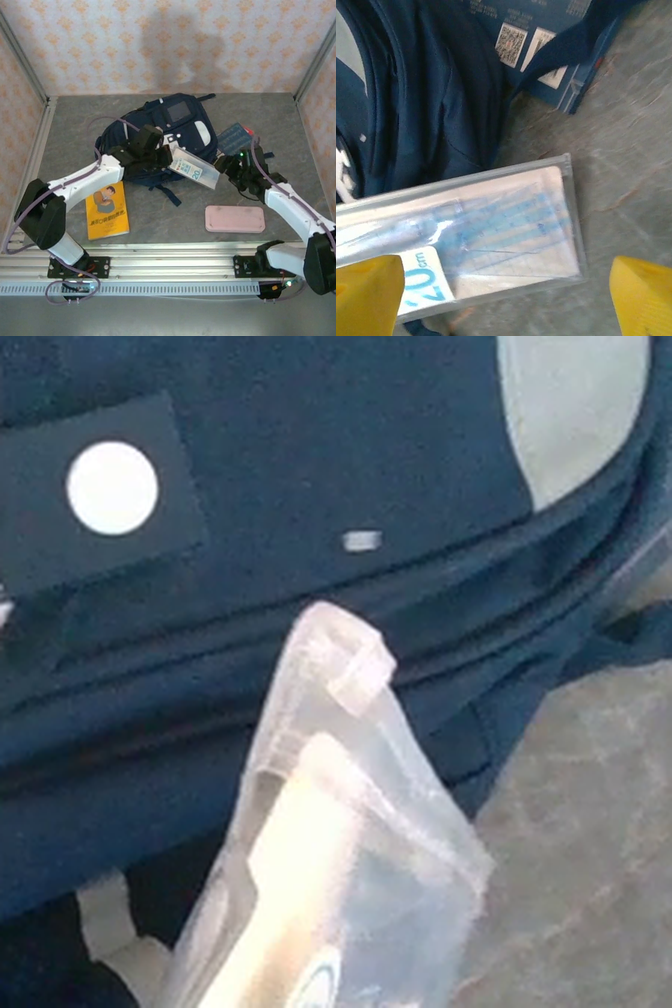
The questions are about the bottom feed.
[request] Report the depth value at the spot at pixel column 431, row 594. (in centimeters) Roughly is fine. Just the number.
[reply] 22
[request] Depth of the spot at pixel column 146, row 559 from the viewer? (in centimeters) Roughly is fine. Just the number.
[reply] 19
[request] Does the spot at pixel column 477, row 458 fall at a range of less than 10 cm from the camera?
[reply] no
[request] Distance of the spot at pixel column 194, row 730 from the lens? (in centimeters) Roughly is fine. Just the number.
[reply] 20
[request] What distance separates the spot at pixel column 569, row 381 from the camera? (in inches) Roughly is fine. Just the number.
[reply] 9
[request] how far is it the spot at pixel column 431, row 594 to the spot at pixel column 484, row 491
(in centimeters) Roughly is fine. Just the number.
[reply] 2
